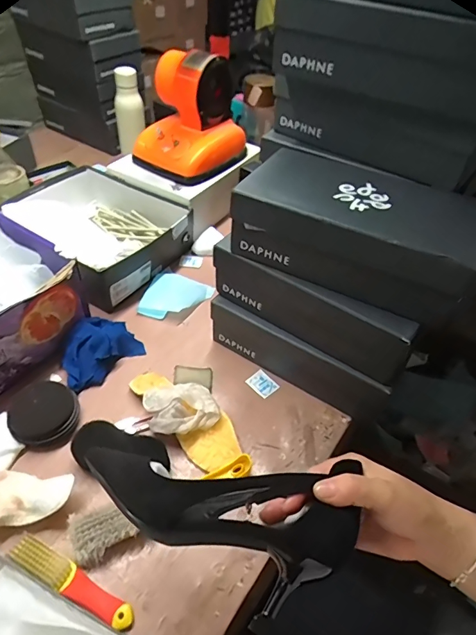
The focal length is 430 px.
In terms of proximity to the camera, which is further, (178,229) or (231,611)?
(178,229)

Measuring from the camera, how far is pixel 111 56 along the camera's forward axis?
982 mm

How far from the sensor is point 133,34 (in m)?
0.993

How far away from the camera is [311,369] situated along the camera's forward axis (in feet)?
2.064

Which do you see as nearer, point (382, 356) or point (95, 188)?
point (382, 356)

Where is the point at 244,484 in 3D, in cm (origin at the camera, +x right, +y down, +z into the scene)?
(0.5, 13.3, 34.0)

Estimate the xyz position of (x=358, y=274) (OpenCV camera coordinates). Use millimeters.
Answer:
(145, -51, 513)

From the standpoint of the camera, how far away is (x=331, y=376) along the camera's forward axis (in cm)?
61.3

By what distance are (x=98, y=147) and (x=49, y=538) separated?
0.988 metres

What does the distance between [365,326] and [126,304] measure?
0.434 m

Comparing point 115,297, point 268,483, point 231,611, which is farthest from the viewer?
point 115,297

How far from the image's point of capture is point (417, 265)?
0.469m

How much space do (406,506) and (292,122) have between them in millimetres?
536

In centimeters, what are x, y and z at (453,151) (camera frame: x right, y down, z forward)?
(26.2, -20.1, 51.8)

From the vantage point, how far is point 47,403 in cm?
60.0

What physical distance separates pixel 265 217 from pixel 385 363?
0.241 metres

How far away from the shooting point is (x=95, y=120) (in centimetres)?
110.6

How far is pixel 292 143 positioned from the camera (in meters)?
0.636

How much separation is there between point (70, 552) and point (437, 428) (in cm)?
86.9

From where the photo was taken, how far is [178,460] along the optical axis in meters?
0.584

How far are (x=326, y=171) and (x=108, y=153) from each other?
0.758 metres

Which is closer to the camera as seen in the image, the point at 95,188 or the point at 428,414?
the point at 95,188

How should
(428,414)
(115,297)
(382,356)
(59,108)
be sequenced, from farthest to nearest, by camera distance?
1. (59,108)
2. (428,414)
3. (115,297)
4. (382,356)
